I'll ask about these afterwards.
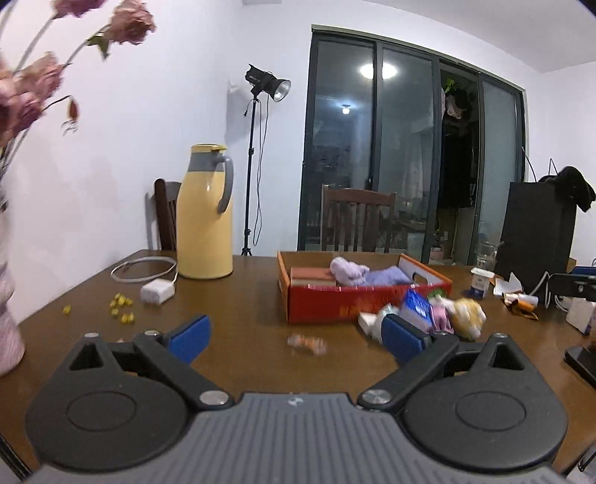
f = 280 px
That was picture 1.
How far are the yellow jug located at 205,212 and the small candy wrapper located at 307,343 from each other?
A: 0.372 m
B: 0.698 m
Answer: A
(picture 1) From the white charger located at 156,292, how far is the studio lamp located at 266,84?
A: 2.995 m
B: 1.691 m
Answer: B
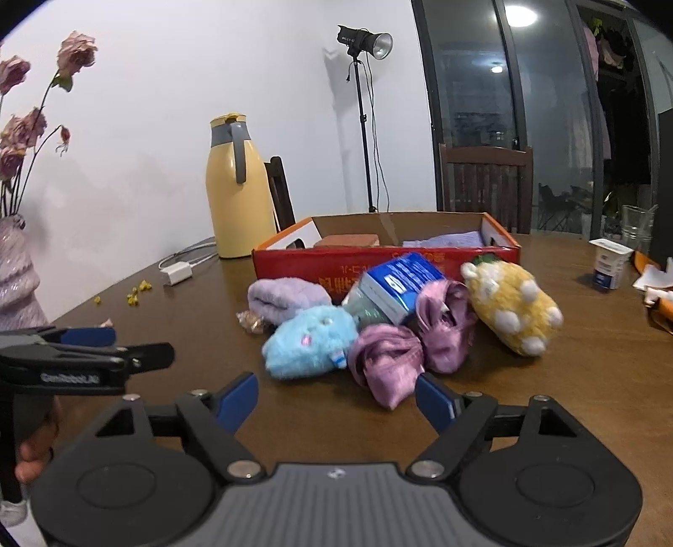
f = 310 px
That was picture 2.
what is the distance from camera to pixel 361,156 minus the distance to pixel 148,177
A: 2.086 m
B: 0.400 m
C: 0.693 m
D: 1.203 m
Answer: D
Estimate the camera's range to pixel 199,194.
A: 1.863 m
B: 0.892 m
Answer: B
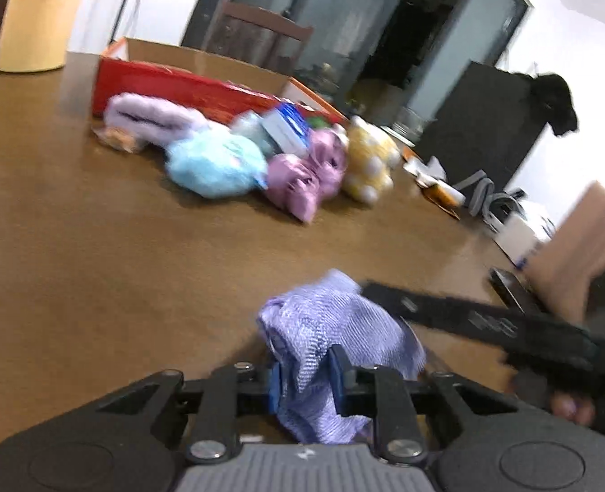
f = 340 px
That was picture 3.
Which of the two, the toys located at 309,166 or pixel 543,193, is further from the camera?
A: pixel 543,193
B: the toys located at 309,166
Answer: A
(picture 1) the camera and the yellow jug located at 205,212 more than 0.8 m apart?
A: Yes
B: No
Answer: B
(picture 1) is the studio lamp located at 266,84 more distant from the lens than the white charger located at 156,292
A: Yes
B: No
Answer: A
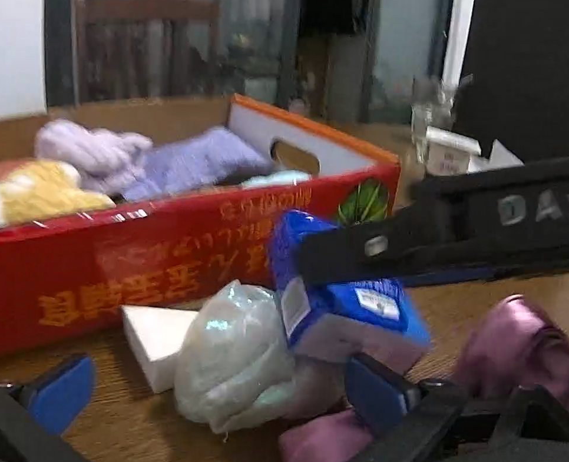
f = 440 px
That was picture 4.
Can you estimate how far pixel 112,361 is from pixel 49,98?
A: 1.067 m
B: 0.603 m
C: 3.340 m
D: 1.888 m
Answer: D
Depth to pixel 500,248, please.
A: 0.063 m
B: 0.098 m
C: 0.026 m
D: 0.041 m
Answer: B
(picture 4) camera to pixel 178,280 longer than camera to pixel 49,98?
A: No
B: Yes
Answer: A
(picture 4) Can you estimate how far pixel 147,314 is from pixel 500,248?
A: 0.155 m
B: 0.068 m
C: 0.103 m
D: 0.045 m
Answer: A
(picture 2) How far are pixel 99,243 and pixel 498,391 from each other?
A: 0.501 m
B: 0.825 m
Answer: B
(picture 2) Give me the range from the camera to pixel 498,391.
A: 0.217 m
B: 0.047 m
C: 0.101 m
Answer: A
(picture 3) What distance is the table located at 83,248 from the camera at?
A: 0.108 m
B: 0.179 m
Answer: B
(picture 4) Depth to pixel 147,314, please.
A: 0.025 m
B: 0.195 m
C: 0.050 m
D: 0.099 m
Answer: B
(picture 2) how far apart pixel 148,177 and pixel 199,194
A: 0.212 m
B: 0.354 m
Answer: A
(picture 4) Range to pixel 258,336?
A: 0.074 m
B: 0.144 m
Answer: B
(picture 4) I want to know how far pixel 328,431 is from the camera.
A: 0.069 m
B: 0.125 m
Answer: B
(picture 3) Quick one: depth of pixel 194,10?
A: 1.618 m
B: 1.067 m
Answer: A
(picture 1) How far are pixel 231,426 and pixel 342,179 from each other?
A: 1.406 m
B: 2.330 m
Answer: B
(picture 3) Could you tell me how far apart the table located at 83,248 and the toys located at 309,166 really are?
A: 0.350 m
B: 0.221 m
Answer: B
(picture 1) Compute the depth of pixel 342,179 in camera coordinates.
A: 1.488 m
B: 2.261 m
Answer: B
